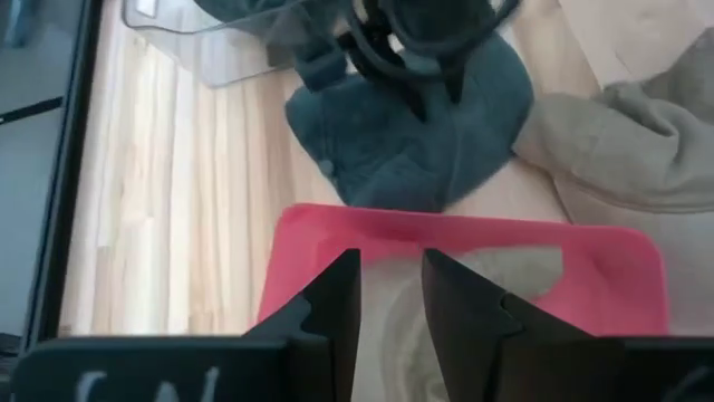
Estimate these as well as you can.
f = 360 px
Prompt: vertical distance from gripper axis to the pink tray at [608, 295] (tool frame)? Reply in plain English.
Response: To line the gripper up with the pink tray in its own frame, it must move 95 millimetres down.

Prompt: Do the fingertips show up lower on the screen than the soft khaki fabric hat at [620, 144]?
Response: Yes.

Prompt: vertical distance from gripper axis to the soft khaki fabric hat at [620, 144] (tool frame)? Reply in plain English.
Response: To line the gripper up with the soft khaki fabric hat at [620, 144] in its own frame, it must move 10 millimetres up.

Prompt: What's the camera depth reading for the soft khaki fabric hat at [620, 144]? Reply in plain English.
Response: The soft khaki fabric hat at [620, 144] is at a depth of 244 millimetres.

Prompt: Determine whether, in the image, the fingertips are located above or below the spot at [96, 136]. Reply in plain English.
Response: The fingertips appear below the spot at [96, 136] in the image.

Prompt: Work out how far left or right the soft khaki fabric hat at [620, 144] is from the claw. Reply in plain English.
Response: In the left-right direction, the soft khaki fabric hat at [620, 144] is displaced from the claw by 167 millimetres to the right.

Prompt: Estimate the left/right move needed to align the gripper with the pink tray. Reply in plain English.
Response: The side-to-side move that centers the gripper on the pink tray is 169 millimetres to the right.

